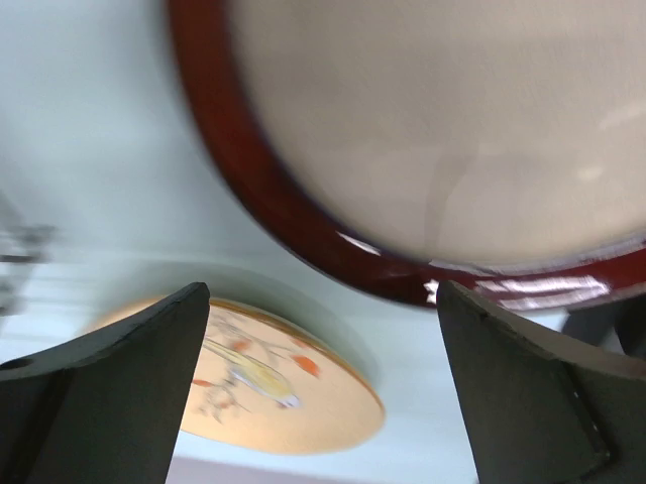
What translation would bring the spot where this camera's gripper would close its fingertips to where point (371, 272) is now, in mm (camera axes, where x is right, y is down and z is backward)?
(24, -1, -42)

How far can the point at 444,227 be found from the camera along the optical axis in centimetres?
17.1

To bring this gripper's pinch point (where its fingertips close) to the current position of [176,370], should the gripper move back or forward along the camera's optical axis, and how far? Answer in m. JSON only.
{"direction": "back", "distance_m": 0.032}

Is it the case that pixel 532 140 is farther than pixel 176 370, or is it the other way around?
pixel 532 140

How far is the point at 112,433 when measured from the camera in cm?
8.3

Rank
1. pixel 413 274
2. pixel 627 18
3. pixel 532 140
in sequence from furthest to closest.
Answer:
pixel 413 274
pixel 532 140
pixel 627 18

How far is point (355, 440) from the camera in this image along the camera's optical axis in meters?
0.29

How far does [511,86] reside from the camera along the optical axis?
128 millimetres

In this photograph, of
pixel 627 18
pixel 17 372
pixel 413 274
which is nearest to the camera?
pixel 17 372

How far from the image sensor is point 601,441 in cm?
6.1

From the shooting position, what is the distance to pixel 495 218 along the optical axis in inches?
6.43

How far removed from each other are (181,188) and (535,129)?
0.482 feet

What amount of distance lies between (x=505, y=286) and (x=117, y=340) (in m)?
0.16

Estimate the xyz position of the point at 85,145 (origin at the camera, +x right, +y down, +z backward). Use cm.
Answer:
(-10.6, -4.1, -17.2)

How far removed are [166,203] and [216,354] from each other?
0.12 metres

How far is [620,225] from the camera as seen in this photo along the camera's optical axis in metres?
0.15

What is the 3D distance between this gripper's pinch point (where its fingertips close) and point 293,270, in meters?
0.06

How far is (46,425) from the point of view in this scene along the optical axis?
6.4 cm

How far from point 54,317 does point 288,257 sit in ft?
0.66

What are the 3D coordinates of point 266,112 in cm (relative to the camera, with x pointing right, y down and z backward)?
(-2.2, -4.7, -14.8)

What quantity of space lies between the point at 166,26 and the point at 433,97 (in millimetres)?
93

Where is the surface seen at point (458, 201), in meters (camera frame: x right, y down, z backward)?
(0.055, -0.015, -0.161)

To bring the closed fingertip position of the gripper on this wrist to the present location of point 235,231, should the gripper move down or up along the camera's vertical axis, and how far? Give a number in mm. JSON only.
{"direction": "up", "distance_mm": 21}

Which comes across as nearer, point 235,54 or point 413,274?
point 235,54

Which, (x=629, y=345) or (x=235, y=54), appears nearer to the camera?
(x=235, y=54)

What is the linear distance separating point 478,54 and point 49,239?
23.4cm

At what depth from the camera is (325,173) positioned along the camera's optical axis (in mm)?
162
